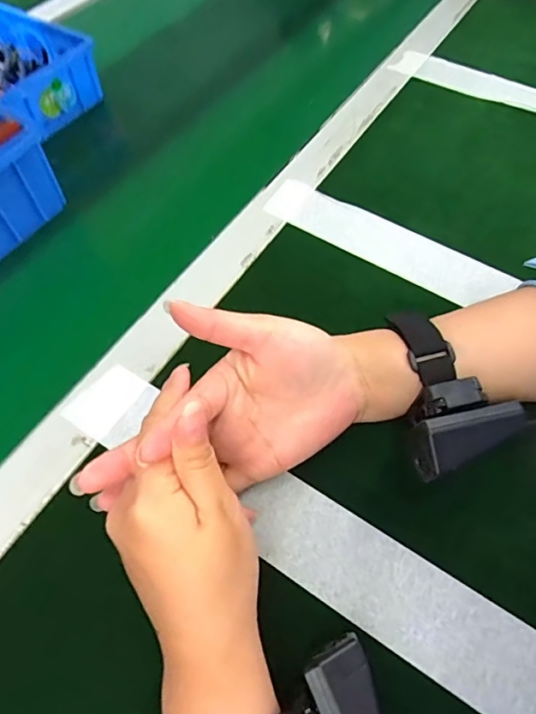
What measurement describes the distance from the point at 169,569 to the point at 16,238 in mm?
323

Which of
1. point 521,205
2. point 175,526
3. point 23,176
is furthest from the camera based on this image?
point 521,205

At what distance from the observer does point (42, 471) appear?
332 mm

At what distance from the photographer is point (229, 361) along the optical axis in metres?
0.283

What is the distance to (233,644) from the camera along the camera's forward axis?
0.234 m

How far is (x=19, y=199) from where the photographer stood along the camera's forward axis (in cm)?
40.5

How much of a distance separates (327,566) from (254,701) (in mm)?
82

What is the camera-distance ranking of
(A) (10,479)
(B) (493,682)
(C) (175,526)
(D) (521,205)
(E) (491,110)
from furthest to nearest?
1. (E) (491,110)
2. (D) (521,205)
3. (A) (10,479)
4. (B) (493,682)
5. (C) (175,526)

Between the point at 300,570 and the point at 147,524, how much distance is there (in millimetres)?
112

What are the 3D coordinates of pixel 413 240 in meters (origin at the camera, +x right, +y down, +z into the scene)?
(0.127, -0.102, 0.412)

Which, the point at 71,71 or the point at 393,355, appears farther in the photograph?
the point at 71,71

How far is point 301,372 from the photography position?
0.278m

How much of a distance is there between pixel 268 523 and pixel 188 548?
8.8 centimetres

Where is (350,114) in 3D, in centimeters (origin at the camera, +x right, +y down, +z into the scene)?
(8.9, -25.8, 49.6)

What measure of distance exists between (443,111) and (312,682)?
1.713 feet

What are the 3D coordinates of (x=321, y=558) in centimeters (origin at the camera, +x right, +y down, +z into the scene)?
(3.3, 11.8, 30.1)

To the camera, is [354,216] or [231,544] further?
[354,216]

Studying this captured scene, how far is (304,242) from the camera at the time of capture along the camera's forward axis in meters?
0.427

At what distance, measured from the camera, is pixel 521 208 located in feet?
1.460

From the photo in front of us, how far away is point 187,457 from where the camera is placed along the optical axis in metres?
0.233

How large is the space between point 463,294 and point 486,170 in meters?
0.162

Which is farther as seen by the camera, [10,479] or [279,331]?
[10,479]

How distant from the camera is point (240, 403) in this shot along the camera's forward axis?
278mm
